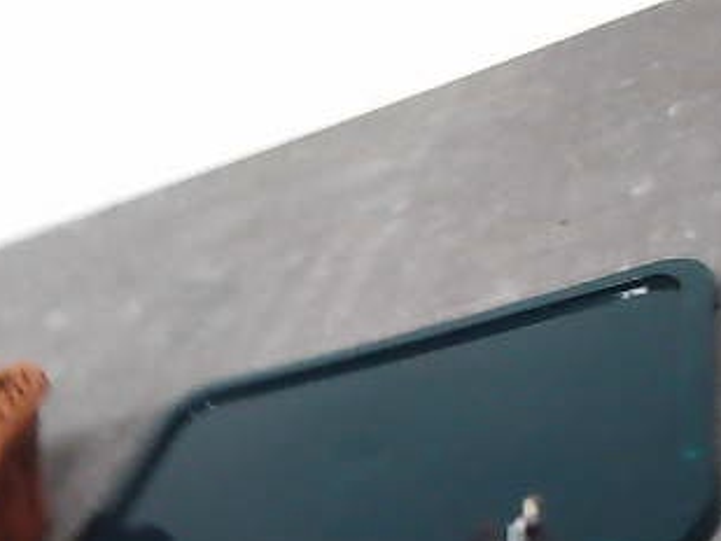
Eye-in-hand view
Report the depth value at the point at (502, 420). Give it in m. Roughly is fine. About 0.38m from the camera.
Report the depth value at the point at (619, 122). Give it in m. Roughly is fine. About 0.58m from the camera.
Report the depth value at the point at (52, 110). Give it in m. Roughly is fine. About 0.90m from the camera.
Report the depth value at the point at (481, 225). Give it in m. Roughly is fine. About 0.55m from the camera.
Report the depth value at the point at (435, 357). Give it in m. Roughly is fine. About 0.44m from the camera.
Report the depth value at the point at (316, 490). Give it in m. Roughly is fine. About 0.40m from the camera.
